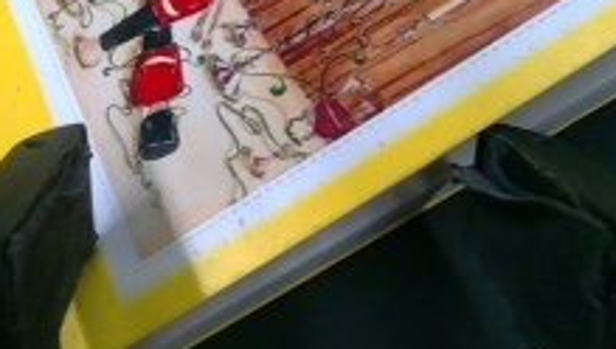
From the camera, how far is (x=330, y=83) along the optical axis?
0.121 m

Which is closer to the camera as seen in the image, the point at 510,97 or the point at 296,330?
the point at 510,97

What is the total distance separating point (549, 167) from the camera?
0.083m

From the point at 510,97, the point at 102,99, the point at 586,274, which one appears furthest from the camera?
the point at 102,99

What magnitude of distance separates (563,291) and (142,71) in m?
0.089

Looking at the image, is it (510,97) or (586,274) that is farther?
(510,97)

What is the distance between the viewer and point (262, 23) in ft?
0.422

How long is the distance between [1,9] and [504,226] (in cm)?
11.8

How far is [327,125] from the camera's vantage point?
4.65 inches

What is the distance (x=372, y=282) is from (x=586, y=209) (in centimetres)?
5.4

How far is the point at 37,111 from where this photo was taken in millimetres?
114

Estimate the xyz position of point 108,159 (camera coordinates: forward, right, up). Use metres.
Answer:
(0.113, -0.038, 0.003)

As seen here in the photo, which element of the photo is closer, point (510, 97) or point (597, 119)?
point (510, 97)

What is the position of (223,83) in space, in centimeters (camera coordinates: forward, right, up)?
(12.4, -1.8, 1.9)

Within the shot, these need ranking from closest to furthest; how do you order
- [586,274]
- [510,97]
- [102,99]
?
[586,274] → [510,97] → [102,99]

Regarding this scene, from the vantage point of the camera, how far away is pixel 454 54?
120mm

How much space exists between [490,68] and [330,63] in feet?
0.098

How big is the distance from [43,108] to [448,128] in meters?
0.075

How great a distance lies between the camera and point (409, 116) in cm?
11.4

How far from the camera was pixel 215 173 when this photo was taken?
0.385ft

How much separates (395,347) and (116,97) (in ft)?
0.238

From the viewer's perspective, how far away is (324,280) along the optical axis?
0.124 m

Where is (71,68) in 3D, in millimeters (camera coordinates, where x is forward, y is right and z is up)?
(119, -48, 21)
